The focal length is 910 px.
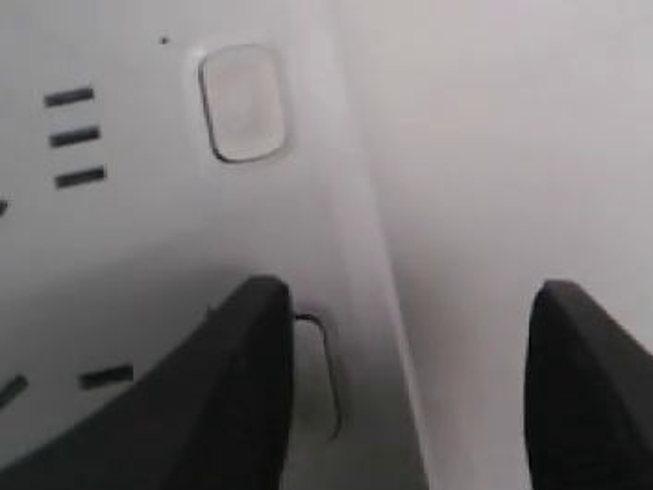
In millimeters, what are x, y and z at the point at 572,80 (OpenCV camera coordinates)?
(43, -29, 156)

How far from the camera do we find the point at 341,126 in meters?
0.131

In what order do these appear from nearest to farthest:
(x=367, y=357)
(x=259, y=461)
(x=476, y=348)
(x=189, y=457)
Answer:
(x=189, y=457)
(x=259, y=461)
(x=367, y=357)
(x=476, y=348)

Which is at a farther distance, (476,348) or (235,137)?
(476,348)

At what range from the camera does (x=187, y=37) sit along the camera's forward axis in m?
0.132

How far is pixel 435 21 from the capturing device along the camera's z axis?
158mm

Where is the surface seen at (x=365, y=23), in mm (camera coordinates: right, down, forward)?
(7, -39, 159)

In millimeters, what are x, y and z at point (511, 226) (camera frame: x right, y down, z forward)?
(31, -3, 154)

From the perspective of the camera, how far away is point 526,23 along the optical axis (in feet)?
0.516

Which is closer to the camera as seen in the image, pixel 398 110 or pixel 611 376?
pixel 611 376

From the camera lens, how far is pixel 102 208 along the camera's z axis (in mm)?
130

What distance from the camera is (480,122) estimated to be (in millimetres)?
156

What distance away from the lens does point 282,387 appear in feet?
0.377

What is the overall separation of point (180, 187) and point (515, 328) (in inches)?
2.39

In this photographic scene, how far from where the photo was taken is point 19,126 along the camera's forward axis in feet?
0.435

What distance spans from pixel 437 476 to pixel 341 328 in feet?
0.126

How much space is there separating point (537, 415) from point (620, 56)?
7.3 cm

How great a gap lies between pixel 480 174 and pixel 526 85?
1.8 cm

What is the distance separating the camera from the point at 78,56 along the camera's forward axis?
0.133m

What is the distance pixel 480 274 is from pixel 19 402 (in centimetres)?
7.3

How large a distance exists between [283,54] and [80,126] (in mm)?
30

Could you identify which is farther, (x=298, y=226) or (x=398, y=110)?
(x=398, y=110)

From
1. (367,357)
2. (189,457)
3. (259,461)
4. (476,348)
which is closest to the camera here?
(189,457)
